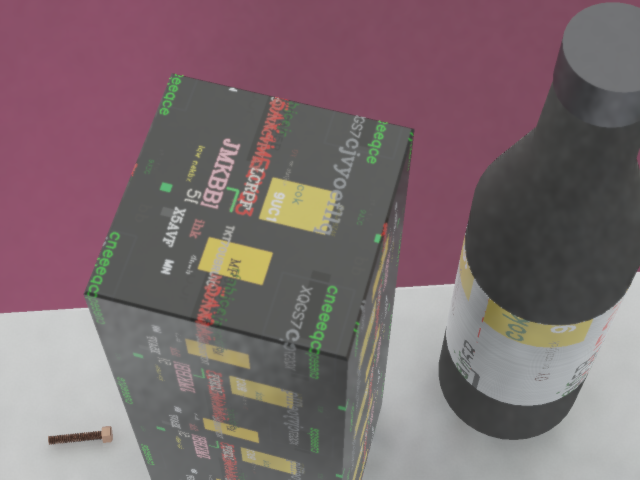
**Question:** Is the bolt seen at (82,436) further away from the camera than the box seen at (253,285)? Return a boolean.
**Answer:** true

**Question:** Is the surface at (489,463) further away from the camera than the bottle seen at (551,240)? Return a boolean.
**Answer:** true

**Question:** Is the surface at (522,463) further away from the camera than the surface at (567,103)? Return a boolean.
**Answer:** true

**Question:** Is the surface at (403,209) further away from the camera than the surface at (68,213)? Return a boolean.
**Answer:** false

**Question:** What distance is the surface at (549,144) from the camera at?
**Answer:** 15.1 inches

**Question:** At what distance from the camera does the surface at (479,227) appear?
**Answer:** 16.9 inches

